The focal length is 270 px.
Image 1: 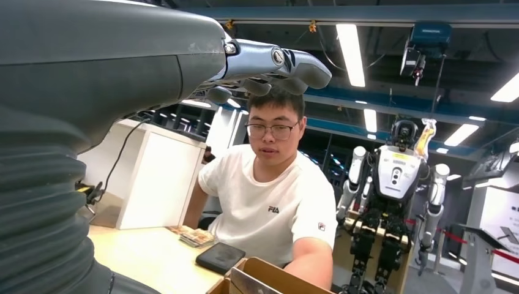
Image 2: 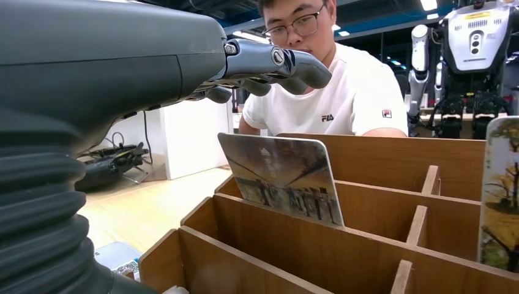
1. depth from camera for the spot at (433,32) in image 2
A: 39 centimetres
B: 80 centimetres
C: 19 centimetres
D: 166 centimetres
D
